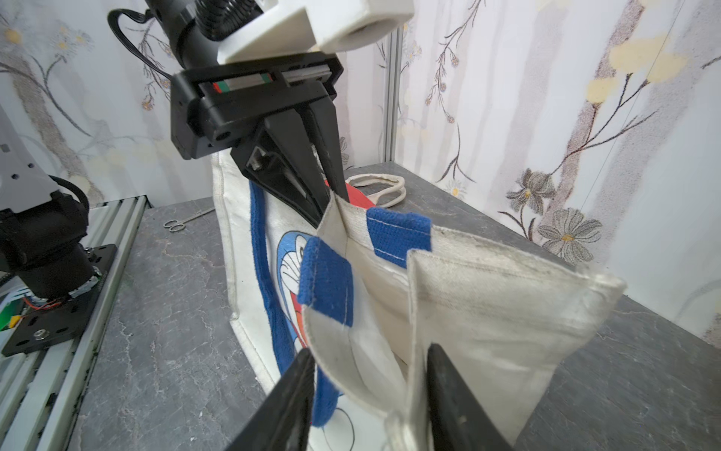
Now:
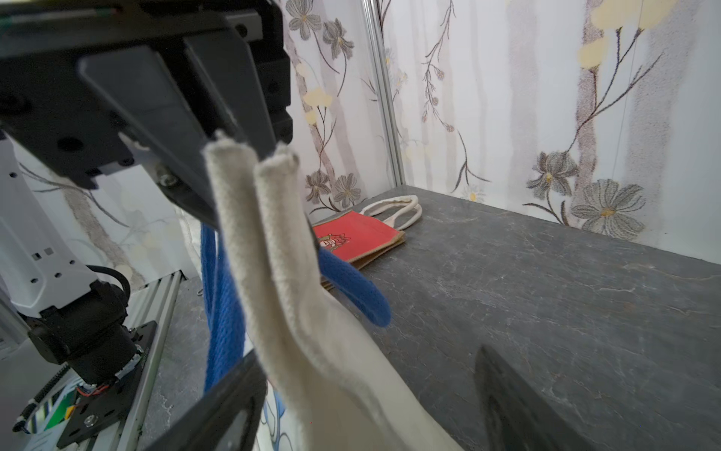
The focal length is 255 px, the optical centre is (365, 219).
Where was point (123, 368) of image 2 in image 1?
[78, 287]
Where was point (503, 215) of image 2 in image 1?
[478, 218]
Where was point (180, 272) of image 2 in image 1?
[145, 197]
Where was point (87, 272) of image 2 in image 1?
[47, 180]
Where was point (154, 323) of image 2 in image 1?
[114, 247]
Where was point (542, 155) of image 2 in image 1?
[528, 171]
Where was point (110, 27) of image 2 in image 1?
moved
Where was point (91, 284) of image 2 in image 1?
[52, 194]
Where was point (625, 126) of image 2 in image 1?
[606, 166]
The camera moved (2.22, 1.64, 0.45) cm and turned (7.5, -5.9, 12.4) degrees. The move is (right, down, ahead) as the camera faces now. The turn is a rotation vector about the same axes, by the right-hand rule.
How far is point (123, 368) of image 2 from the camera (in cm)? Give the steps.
In image 1: (78, 287)
Lens distortion: small, but non-square pixels can throw off triangulation
Estimated depth ≈ 38.9 cm
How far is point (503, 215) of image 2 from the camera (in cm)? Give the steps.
In image 1: (478, 218)
Lens distortion: small
Corrected for the turn = (478, 218) rotated by (-7.5, 5.9, -12.4) degrees = (512, 223)
Parallax in x = 512 - 503 = 9 px, too small to triangulate
Estimated depth ≈ 56.2 cm
